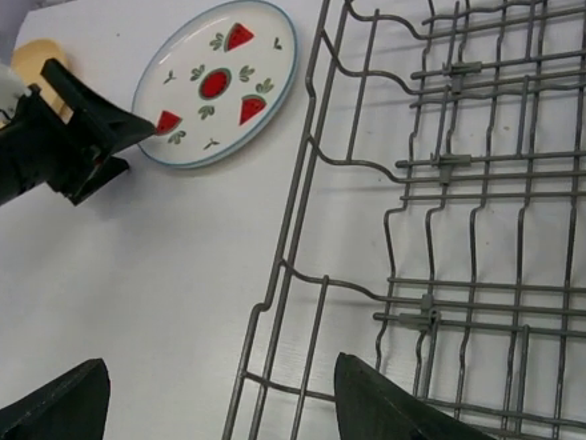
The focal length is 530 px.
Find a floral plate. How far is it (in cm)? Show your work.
Position in the image: (217, 80)
Endpoints: (145, 153), (284, 14)
Apparent size = sqrt((284 - 145)^2 + (153 - 14)^2) = 197 px
Real size ≈ 20.5 cm
Depth = focal length * real size / apparent size = 530 * 20.5 / 197 = 55.2 cm
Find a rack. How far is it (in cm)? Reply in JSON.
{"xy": [469, 130], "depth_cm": 41.1}
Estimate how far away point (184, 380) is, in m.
0.473
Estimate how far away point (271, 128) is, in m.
0.515
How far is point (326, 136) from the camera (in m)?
0.480
